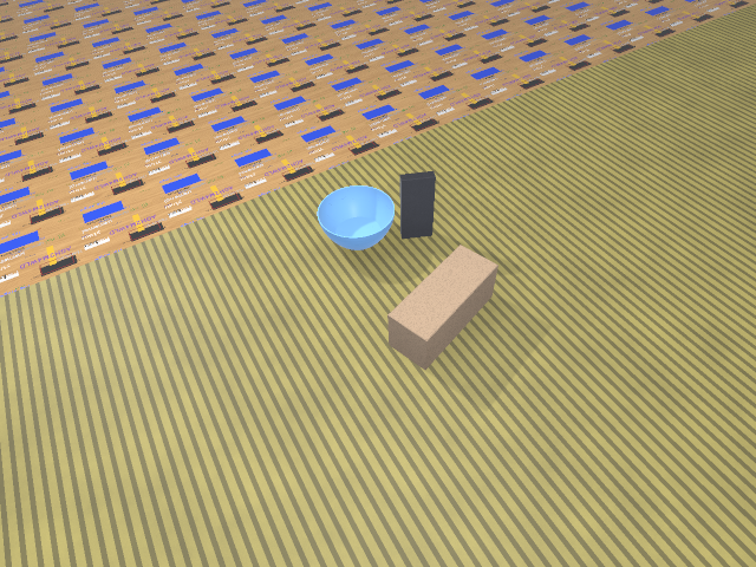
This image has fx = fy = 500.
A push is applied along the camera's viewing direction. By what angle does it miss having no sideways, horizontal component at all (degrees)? 40
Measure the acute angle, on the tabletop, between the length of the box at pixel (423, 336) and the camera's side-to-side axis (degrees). 49
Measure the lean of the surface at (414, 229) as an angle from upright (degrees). 0
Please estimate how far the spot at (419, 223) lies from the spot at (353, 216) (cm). 8.4
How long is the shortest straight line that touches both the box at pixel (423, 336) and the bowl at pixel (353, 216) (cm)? 8.2
